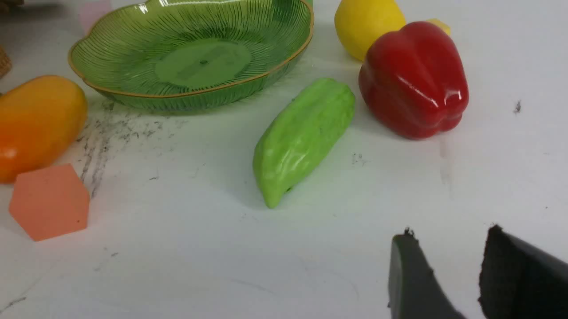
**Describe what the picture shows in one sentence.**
A white, scuffed surface holds a green oval dish, a red pepper, a yellow fruit, a long green vegetable, an orange-yellow fruit and an orange block, with dark gripper fingers at the bottom right.

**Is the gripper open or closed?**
The gripper looks open, with a gap between its fingers.

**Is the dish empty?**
Yes, the part of the dish in view is empty.

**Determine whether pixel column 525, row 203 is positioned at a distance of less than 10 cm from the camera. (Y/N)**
N.

